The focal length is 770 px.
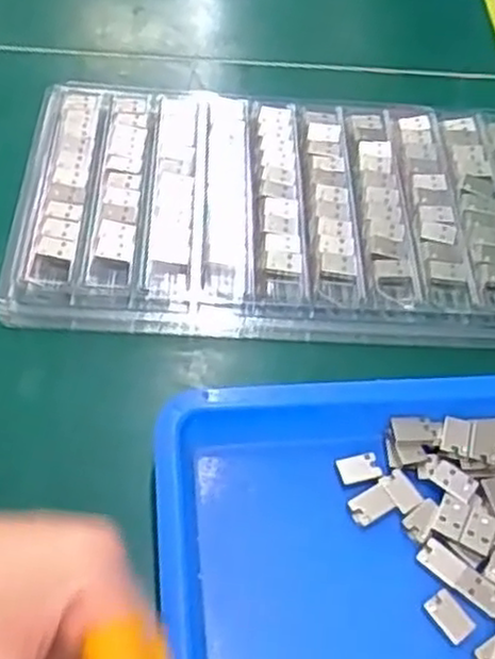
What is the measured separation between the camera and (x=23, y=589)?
0.214 metres

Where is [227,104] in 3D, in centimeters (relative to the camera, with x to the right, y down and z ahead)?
(-1.2, -13.3, 45.0)

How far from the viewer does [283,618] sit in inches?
11.92

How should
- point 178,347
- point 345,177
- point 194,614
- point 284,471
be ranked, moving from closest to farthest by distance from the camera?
1. point 194,614
2. point 284,471
3. point 178,347
4. point 345,177

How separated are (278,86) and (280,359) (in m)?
0.232

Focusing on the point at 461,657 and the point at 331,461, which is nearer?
the point at 461,657

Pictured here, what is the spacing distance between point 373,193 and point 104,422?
0.619ft

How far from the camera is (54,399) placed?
13.97 inches

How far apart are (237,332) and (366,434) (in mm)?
80

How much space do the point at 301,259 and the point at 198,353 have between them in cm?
7.2

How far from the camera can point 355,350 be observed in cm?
38.2

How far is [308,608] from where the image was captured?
1.000 ft

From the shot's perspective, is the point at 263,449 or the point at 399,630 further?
the point at 263,449

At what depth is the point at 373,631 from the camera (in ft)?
0.984

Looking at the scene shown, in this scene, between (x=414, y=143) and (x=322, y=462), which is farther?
(x=414, y=143)

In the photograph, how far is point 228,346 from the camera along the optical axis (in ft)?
1.241

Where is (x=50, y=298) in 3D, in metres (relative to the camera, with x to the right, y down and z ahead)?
(-0.095, -0.015, 0.368)

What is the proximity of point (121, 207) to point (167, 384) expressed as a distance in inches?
3.93

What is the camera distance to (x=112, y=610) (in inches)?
8.60

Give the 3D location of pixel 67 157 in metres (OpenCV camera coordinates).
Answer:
(-0.098, -0.095, 0.415)

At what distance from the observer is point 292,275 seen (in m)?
0.385

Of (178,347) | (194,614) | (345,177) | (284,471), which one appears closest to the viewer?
(194,614)

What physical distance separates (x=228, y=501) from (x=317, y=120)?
238mm
